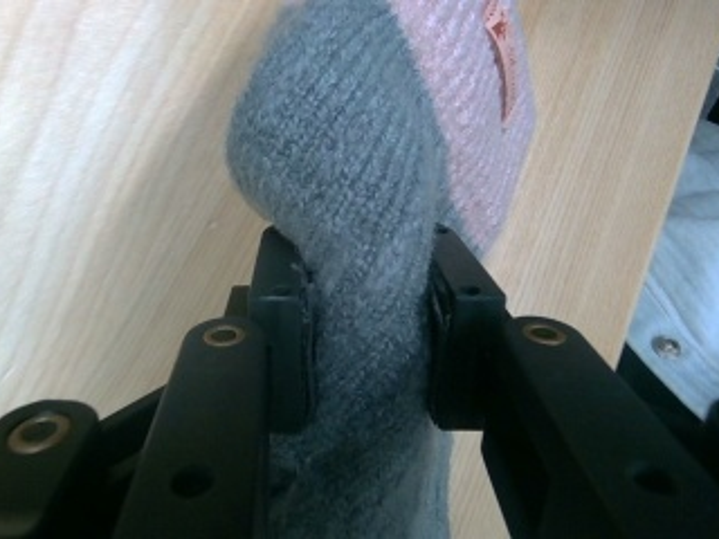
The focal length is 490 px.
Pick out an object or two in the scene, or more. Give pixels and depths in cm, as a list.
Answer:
- grey-pink sock (374, 158): 8.6 cm

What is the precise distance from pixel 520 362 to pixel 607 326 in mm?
141

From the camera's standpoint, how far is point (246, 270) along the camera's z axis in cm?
15.4

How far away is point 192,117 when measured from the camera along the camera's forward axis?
0.155 m

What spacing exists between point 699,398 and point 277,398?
0.607 feet

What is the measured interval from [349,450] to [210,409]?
34mm

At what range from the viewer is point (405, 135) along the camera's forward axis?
0.089 meters

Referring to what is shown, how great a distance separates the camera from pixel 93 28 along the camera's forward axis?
0.490ft

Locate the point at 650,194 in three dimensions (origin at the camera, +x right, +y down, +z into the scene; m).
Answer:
(0.116, -0.030, 0.204)

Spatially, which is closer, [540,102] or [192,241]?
[192,241]

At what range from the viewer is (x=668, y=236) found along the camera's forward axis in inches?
8.59

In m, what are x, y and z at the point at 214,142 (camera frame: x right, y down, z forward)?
(-0.048, -0.042, 0.156)

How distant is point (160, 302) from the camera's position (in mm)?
147

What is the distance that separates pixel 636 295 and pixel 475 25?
0.140m

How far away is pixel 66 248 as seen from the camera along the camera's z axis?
141 mm

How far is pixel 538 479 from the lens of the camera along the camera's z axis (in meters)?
0.063

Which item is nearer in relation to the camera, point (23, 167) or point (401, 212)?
point (401, 212)

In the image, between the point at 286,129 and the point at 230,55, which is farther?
the point at 230,55
